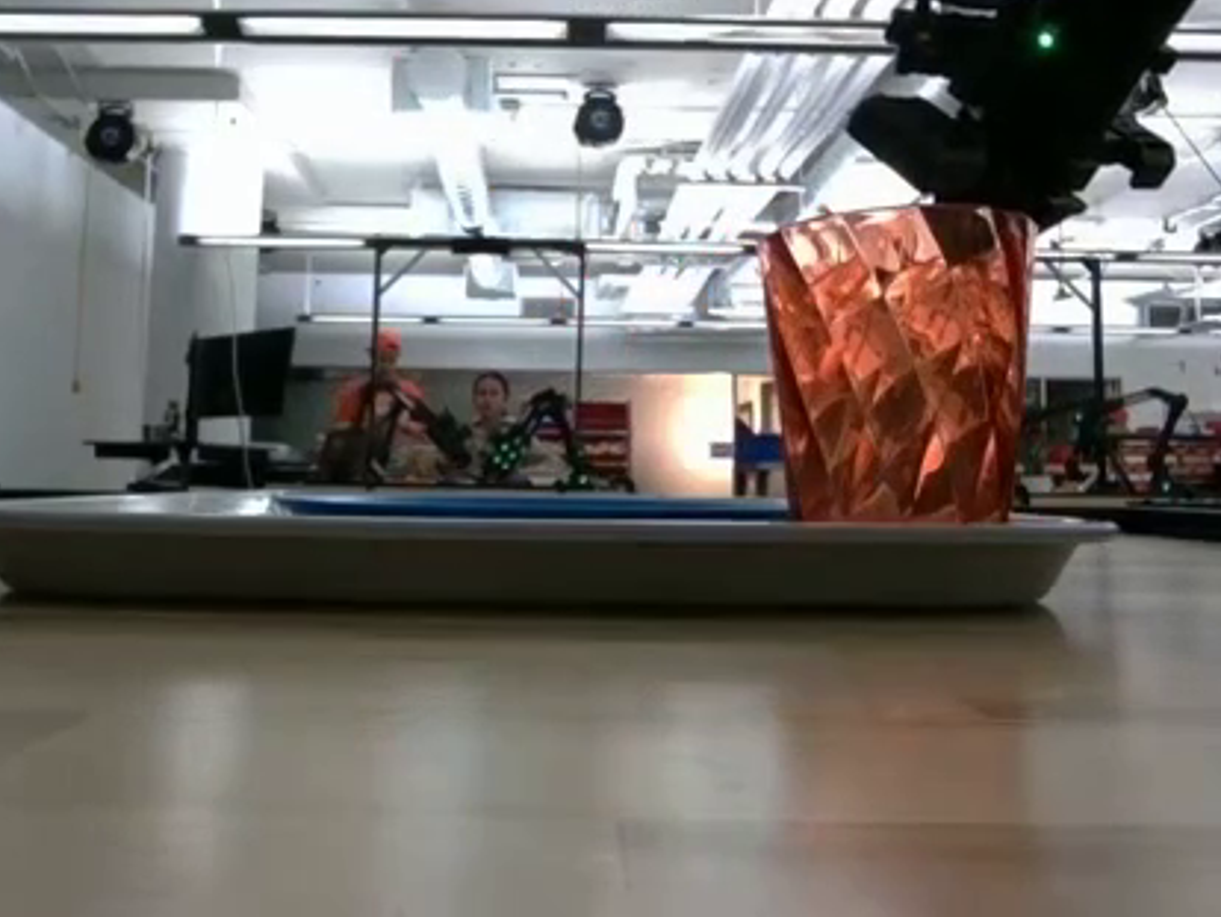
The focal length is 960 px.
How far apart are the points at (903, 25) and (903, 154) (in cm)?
9.2
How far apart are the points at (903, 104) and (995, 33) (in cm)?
7.0
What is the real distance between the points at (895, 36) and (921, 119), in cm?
8.3
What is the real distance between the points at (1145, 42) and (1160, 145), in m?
0.091
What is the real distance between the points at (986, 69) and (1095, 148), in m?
0.060
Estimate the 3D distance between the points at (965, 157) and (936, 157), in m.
0.013
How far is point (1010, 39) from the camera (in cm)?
44.2
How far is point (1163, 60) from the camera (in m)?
0.410
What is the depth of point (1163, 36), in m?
0.398
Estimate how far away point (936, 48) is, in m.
0.450
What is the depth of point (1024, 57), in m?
0.422
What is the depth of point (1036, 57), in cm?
41.7
